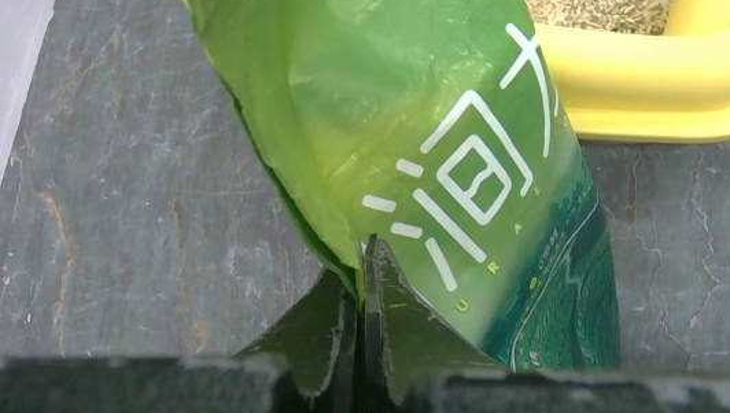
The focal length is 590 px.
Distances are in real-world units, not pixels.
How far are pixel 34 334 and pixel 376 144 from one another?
0.475 metres

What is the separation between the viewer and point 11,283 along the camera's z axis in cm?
52.8

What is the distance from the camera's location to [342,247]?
132 mm

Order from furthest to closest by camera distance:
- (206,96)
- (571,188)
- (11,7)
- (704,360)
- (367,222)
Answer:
(11,7)
(206,96)
(704,360)
(571,188)
(367,222)

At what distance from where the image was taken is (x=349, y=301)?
0.343 ft

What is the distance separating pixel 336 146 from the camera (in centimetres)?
13.9

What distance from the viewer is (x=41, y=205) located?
0.531m

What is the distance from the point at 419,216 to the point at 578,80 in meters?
0.144

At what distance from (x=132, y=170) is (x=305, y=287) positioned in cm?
19.4

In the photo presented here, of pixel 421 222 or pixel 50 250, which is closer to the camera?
pixel 421 222

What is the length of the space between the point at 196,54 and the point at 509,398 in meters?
0.501

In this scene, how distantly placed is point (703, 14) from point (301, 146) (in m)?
0.215

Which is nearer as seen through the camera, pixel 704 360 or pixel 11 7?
pixel 704 360

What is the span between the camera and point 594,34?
24.9 cm

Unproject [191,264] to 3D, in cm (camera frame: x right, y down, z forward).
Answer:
(-13.1, 4.3, 45.3)

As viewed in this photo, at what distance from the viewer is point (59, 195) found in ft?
1.719

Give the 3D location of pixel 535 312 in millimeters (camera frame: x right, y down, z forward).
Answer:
(57, 35, 198)

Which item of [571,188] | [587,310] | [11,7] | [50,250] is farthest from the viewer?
[11,7]

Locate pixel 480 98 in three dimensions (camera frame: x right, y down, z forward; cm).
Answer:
(3.0, -2.8, 15.3)

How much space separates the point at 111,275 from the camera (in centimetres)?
48.3

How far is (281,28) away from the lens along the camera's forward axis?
130 millimetres

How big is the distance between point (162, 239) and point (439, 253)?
36.0cm
